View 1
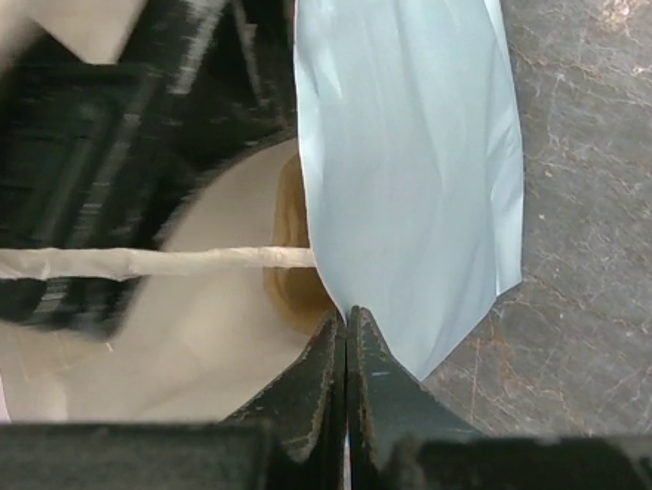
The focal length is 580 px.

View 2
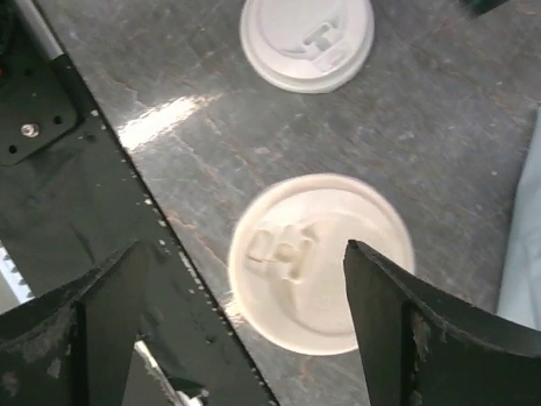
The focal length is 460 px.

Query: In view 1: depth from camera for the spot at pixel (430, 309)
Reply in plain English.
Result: Close to 21.1 cm.
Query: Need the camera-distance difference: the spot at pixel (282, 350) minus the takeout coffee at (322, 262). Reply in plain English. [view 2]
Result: Close to 12.3 cm.
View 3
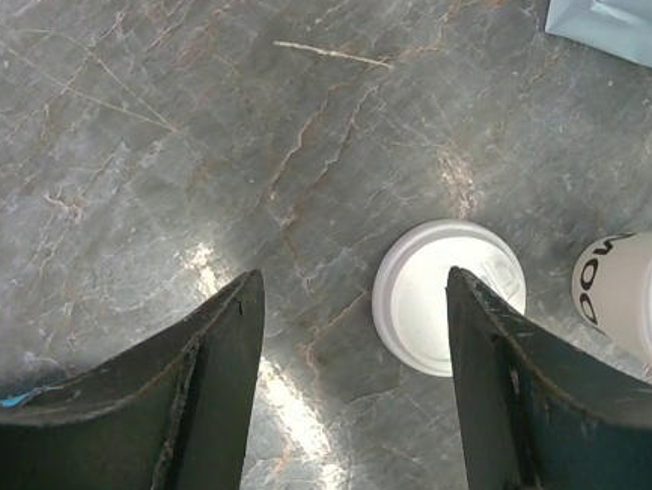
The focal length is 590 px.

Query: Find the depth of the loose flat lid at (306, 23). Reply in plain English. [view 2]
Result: It's roughly 30.0 cm from the lens.
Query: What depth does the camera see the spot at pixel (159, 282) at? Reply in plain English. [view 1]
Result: About 27.8 cm from the camera.
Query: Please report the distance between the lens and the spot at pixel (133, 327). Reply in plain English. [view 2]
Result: 13.3 cm, roughly.
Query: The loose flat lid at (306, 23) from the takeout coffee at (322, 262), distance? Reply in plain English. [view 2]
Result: Best guess: 16.8 cm.
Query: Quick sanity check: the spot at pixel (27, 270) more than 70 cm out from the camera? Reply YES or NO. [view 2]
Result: NO
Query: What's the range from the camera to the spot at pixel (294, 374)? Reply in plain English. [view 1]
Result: Approximately 10.0 cm.
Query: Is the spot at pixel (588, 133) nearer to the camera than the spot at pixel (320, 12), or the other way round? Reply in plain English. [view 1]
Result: It's the spot at pixel (320, 12).
